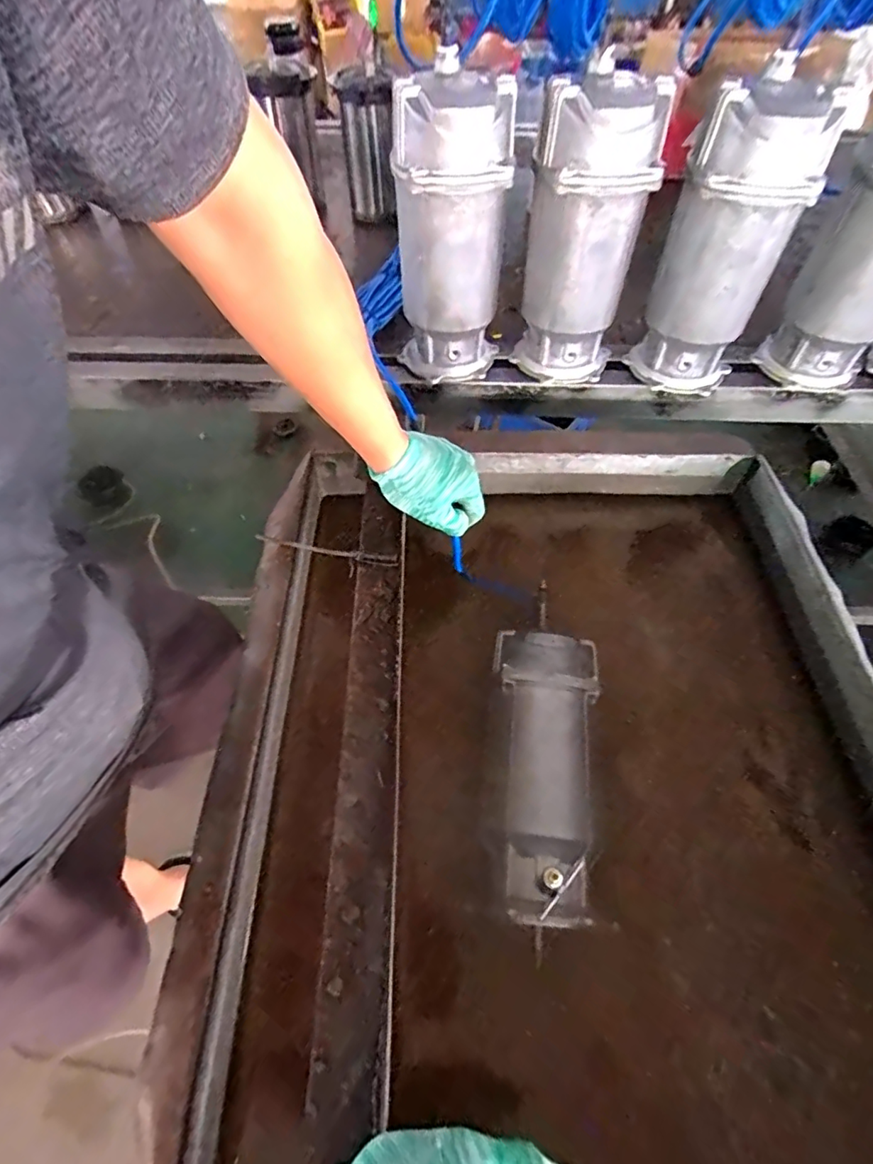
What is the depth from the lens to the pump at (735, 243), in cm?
61.2
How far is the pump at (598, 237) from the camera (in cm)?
63.3
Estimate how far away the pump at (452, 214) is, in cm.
63.6
